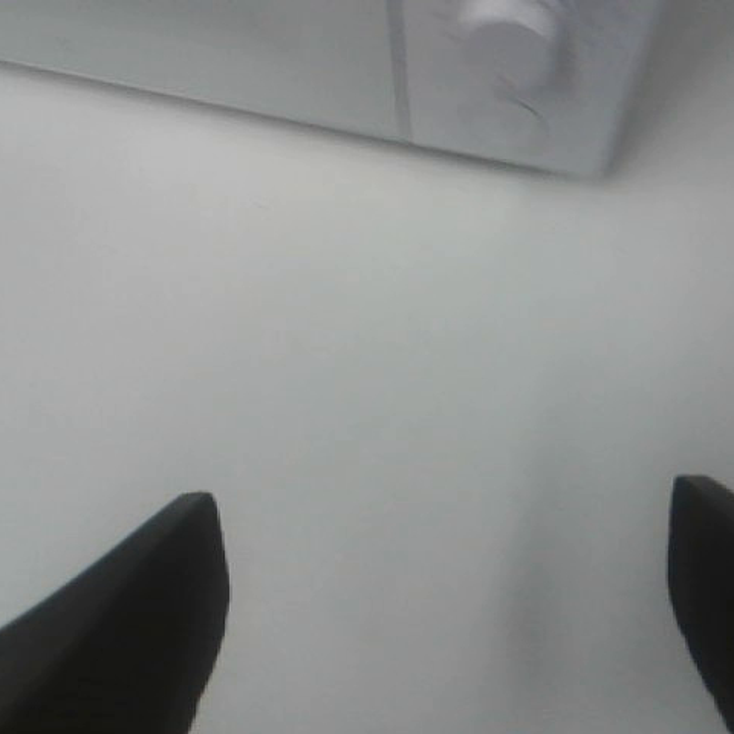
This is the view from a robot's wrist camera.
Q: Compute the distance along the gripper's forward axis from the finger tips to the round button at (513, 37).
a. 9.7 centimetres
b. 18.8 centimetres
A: b
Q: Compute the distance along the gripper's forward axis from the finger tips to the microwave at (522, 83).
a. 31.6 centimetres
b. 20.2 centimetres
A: b
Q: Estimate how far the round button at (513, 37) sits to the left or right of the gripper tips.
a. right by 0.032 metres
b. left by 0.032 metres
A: a
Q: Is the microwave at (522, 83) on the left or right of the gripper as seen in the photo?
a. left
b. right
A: b
